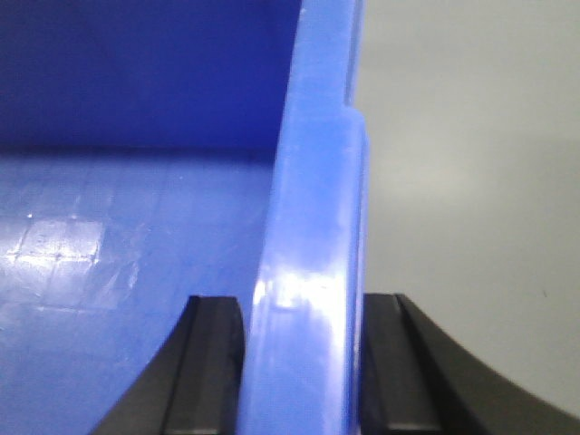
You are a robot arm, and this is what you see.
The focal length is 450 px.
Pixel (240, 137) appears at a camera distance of 11.1 in.
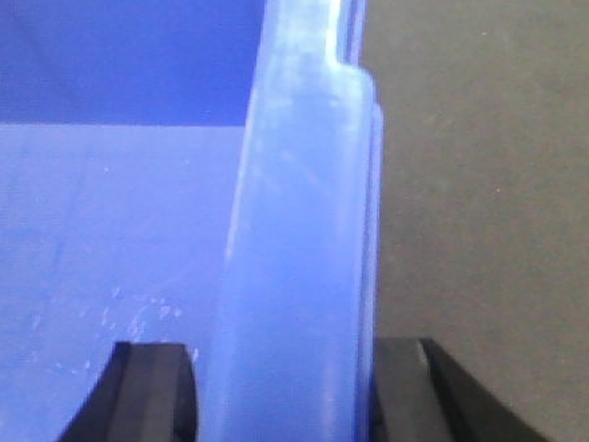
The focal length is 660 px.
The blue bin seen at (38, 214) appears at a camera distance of 12.2 in.
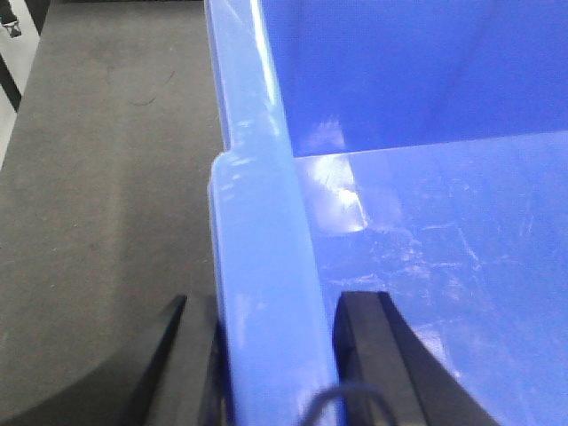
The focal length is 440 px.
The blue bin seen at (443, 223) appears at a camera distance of 12.1 in.
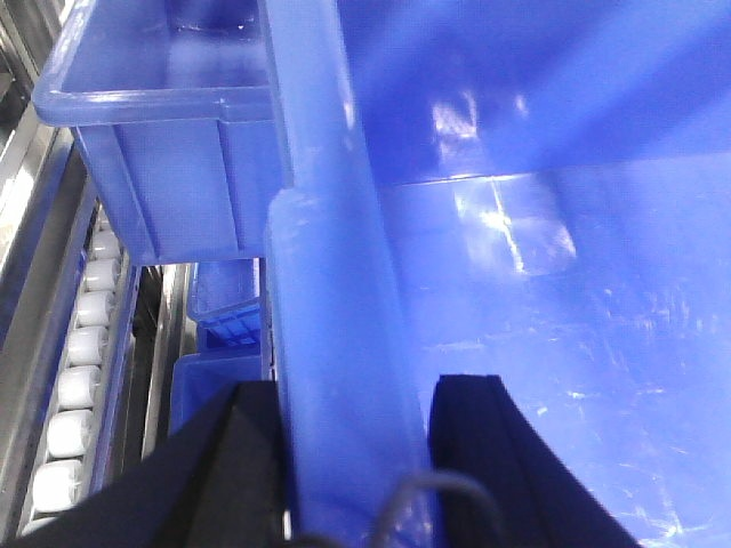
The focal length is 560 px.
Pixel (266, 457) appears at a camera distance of 3.5 in.
